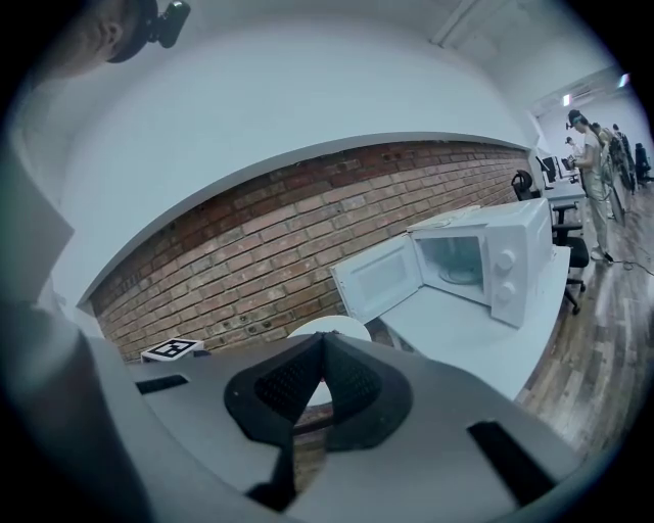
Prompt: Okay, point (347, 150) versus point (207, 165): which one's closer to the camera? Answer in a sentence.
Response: Checking point (347, 150) against point (207, 165), the one with less depth is point (207, 165).

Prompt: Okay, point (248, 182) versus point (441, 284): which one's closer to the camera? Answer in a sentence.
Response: Checking point (248, 182) against point (441, 284), the one with less depth is point (441, 284).

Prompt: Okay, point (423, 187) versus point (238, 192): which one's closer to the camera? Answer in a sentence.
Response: Checking point (423, 187) against point (238, 192), the one with less depth is point (238, 192).

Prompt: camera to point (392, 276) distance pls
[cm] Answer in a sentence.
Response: From the look of it, point (392, 276) is 58.4 cm from the camera.

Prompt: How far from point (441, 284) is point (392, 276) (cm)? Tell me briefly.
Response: From point (392, 276) to point (441, 284) it is 19.5 cm.

